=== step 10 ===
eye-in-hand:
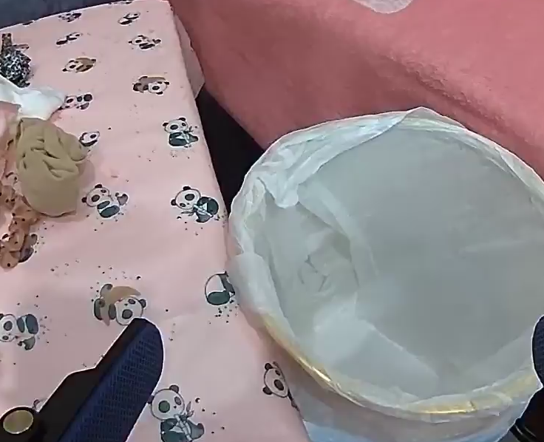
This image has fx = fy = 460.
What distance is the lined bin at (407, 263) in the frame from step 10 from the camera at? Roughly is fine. 0.47 m
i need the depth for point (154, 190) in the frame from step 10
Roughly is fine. 0.33 m
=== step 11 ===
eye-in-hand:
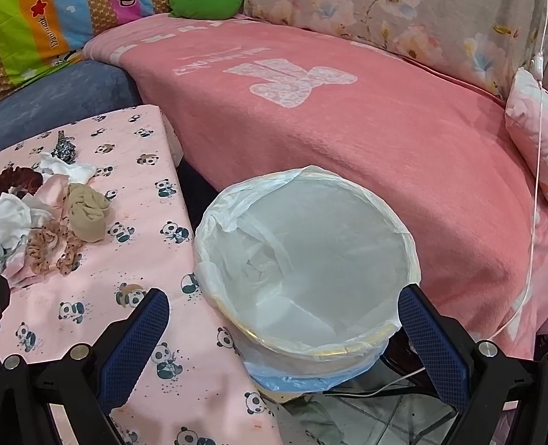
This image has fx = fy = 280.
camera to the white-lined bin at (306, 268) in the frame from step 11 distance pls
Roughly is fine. 0.50 m
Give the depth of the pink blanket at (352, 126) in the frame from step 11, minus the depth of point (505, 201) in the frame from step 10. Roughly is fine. 0.08 m
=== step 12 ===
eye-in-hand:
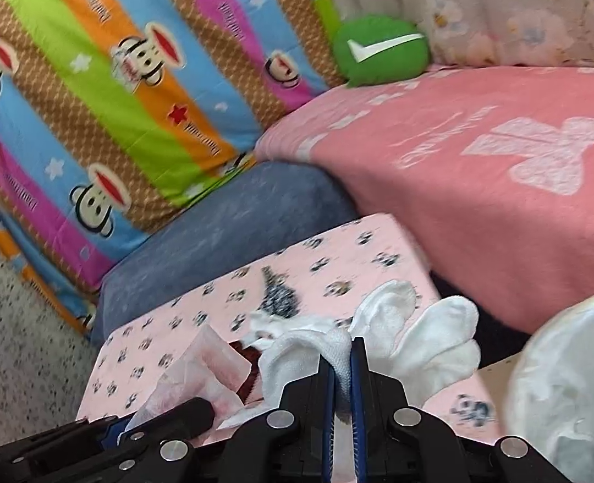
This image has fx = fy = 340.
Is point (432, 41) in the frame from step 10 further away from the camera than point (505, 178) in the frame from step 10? yes
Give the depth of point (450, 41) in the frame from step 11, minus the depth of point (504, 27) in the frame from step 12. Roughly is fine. -0.11 m
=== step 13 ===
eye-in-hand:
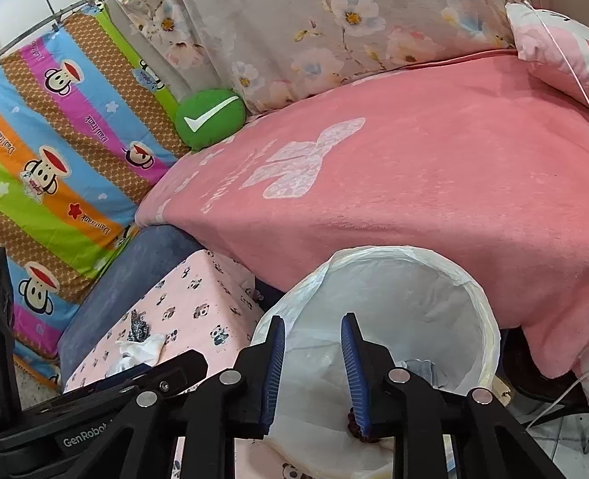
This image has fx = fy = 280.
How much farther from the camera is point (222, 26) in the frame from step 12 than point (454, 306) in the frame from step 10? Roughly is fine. 0.47 m
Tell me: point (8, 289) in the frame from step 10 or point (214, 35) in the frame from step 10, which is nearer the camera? point (8, 289) in the frame from step 10
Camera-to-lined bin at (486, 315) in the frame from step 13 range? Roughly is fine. 0.18 m
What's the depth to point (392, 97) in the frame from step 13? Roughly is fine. 0.56 m
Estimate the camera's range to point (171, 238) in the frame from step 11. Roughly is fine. 0.31 m
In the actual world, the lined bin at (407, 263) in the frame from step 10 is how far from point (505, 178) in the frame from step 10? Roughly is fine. 0.16 m
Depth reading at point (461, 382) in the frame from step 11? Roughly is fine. 0.06 m
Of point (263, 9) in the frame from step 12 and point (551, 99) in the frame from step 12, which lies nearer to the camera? point (551, 99) in the frame from step 12
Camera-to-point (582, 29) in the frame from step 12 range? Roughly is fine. 0.51 m
